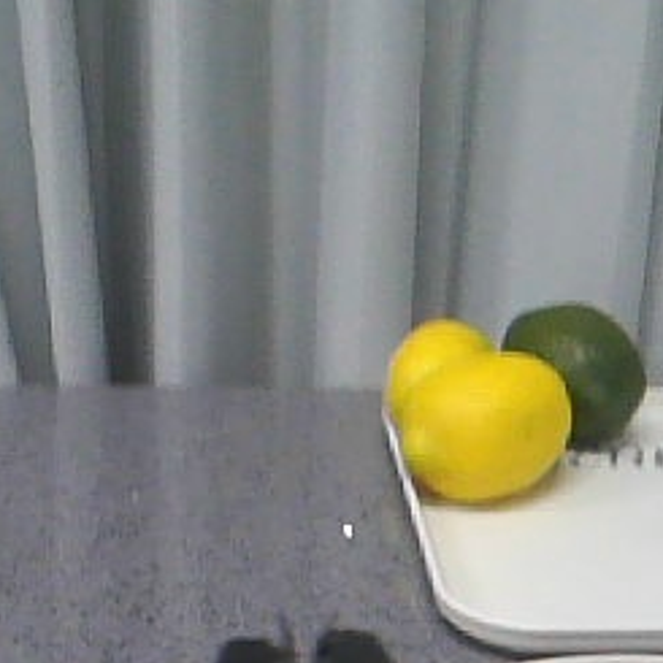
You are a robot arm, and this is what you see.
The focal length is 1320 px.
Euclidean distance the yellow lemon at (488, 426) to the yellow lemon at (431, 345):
89 millimeters
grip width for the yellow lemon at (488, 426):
72 millimeters
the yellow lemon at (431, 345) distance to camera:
625 millimeters
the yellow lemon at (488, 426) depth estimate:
545 millimeters
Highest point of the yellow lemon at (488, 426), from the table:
60 millimeters
